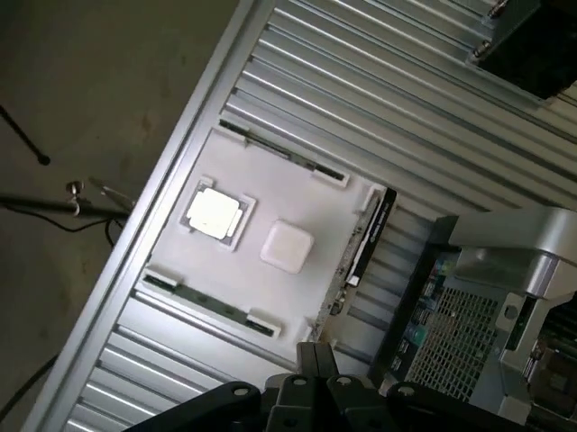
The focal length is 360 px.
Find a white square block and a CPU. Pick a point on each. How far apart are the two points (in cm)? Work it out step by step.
White square block: pixel (286, 246), depth ≈ 22.7 cm
CPU: pixel (215, 212), depth ≈ 35.5 cm
Offset across the image ≈ 7.5 cm
Depth offset = 35.5 - 22.7 = 12.8 cm
Straight-line distance = sqrt(offset across the image^2 + depth offset^2) = sqrt(7.5^2 + 12.8^2) = 14.8 cm
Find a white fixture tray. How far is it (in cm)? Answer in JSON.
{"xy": [288, 193], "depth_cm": 37.2}
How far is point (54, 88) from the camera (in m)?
1.250
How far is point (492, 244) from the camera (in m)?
0.262
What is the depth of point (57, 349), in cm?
119.9
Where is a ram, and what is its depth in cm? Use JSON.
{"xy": [364, 237], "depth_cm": 29.9}
